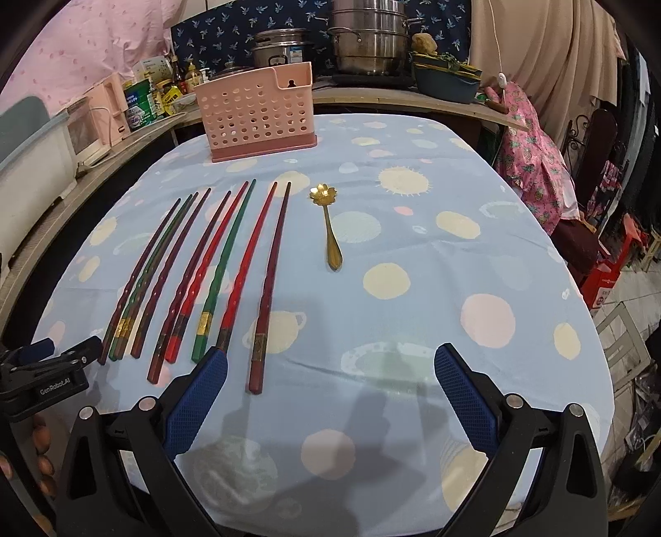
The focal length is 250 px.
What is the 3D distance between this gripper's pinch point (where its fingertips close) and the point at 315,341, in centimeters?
3.8

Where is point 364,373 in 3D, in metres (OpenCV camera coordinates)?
(0.020, 0.058, 0.148)

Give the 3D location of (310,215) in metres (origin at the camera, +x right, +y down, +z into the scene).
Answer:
(-0.021, -0.062, 0.251)

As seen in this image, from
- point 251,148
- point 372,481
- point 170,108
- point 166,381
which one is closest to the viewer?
point 372,481

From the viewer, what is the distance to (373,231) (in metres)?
0.23

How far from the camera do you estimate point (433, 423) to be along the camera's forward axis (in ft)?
0.40

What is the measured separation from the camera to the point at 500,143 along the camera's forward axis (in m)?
0.68

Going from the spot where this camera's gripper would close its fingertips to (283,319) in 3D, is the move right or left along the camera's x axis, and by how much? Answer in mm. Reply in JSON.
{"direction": "left", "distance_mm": 36}

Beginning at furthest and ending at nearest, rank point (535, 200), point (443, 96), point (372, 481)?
point (535, 200) → point (443, 96) → point (372, 481)

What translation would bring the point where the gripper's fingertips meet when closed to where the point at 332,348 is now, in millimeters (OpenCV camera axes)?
(-1, 9, 31)

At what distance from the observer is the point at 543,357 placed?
0.14 metres

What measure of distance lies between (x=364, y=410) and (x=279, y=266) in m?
0.13

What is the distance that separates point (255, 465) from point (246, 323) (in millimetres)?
99

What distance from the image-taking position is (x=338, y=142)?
38.4cm

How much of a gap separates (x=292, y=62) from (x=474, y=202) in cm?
88.6

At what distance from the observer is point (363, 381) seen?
0.14 m

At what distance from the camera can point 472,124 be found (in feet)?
2.13

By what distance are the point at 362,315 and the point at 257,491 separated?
134 millimetres

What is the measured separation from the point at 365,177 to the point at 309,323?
204 mm

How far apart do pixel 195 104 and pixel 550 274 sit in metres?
1.05

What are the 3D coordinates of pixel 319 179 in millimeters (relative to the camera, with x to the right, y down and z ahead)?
(-16, -120, 298)

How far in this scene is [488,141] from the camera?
2.295ft

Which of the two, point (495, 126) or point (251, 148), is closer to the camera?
point (251, 148)

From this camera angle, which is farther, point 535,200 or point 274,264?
point 535,200

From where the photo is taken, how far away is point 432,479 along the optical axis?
0.330ft

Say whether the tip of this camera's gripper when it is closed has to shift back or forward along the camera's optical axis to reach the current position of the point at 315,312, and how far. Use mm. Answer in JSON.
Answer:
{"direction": "forward", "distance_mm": 50}

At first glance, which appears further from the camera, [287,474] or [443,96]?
[443,96]
